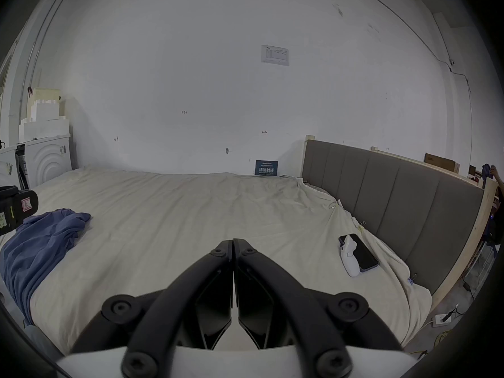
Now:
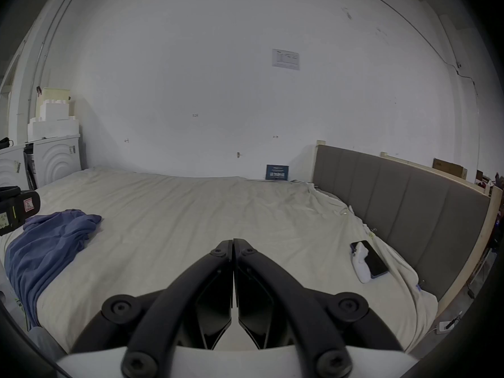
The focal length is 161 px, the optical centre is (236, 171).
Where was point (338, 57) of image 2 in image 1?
[328, 53]
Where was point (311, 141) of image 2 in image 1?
[300, 136]
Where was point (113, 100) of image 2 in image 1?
[102, 98]
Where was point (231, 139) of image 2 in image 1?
[220, 135]
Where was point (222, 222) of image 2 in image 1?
[209, 217]
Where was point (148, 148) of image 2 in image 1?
[138, 145]
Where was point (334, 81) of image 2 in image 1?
[323, 76]
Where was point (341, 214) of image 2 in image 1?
[330, 208]
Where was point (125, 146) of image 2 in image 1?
[115, 145]
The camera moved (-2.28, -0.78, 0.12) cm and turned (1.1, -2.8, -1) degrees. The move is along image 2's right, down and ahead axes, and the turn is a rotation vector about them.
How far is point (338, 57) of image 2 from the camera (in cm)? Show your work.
Match in image 1: (328, 53)
Lens distortion: too large to triangulate
Estimated depth ≈ 97.6 cm
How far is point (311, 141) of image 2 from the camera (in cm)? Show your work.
Match in image 1: (300, 136)
Lens distortion: too large to triangulate
Estimated depth ≈ 116.3 cm
